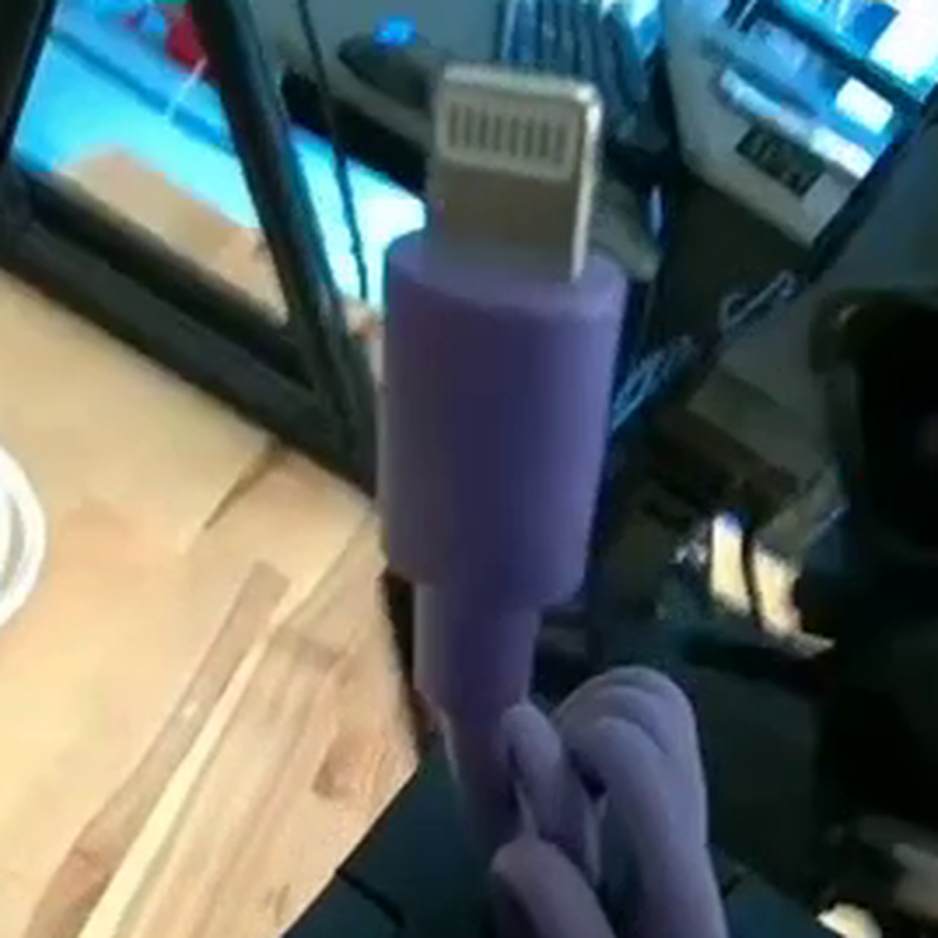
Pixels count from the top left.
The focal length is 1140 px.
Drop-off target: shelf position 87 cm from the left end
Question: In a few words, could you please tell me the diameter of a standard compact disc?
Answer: About 12 centimetres

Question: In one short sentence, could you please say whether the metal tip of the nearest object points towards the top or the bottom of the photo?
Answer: It points towards the top.

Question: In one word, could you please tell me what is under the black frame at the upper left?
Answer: Table

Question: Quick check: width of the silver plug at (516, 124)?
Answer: Best guess: 1.1 cm.

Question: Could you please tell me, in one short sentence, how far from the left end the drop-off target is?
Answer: The drop-off target is 87 cm from the left end.

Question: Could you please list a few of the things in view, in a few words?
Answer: Purple cable, wooden table, black frame, keyboard

